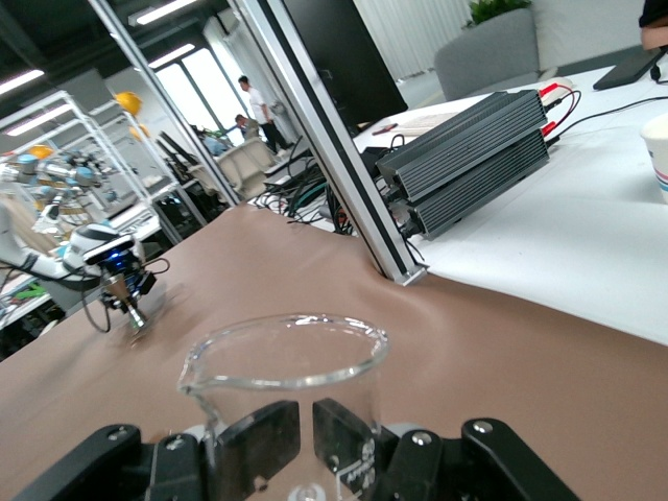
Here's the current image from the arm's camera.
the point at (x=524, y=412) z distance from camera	30.7 cm.
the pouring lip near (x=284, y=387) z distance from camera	10.4 cm.
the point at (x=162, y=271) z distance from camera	129.7 cm.
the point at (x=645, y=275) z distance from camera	37.2 cm.
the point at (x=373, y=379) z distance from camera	11.9 cm.
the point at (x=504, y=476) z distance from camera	8.7 cm.
